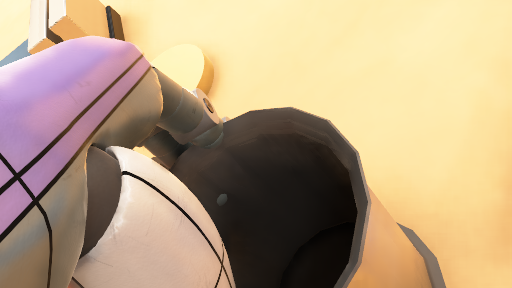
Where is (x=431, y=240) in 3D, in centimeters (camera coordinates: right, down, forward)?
(8.2, 4.5, 22.7)

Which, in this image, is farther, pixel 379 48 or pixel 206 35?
pixel 206 35

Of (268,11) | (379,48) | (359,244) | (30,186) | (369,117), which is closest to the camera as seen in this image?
(30,186)

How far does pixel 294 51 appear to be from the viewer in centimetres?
34.2

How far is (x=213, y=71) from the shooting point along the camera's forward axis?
0.379 meters

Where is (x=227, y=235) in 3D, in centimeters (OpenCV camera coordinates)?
(-1.3, 4.1, 21.8)

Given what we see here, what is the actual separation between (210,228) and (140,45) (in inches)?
15.27

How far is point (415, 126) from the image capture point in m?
0.262

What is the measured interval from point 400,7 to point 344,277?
22.5 centimetres

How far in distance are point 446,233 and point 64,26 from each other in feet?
1.110

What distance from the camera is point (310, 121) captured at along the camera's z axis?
0.555ft

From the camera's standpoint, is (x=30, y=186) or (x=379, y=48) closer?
(x=30, y=186)

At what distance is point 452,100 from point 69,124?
22.2 centimetres

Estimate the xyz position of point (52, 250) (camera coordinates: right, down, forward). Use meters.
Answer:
(-0.029, 0.015, 0.070)

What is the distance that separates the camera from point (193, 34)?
0.421 metres

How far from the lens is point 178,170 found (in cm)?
19.3

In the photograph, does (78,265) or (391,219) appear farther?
(391,219)

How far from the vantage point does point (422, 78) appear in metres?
0.275

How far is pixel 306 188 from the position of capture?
0.727 ft

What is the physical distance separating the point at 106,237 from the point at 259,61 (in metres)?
0.284

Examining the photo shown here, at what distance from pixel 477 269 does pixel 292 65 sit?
18.0 cm

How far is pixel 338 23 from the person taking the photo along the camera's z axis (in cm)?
33.3

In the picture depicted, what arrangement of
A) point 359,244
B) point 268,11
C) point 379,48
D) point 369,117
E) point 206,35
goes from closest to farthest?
point 359,244
point 369,117
point 379,48
point 268,11
point 206,35
